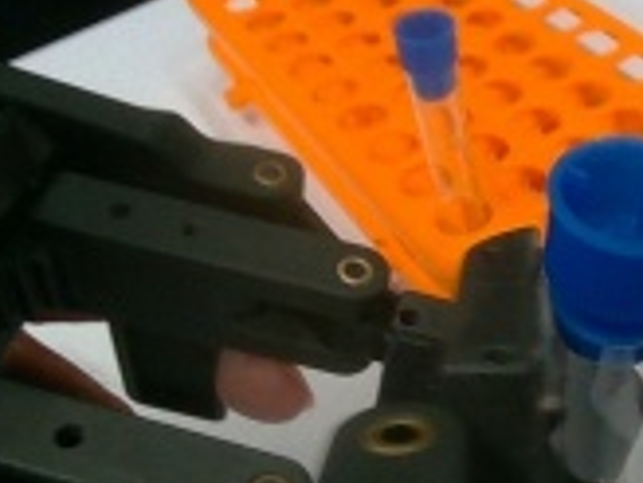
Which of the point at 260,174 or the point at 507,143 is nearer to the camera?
the point at 260,174

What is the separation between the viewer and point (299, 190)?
0.138 meters

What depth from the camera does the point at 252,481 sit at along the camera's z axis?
0.103m

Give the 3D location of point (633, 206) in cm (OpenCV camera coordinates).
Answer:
(3.2, -0.4, 8.3)

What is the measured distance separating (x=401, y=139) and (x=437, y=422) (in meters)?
0.238

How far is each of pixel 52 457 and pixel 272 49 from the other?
281mm

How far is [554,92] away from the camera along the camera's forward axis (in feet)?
0.968

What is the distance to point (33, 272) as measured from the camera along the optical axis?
0.443ft

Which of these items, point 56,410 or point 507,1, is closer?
point 56,410

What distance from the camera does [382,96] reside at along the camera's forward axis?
31.9cm

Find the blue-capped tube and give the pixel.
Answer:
[613,320]

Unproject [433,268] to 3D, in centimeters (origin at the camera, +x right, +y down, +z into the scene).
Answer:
(3.5, 0.8, 26.1)

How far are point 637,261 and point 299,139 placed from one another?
0.282 metres

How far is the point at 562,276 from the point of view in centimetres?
8.0

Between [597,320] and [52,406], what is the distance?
6.7cm

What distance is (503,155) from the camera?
0.287 meters

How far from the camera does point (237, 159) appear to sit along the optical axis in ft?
0.463

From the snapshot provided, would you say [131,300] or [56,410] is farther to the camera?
[131,300]
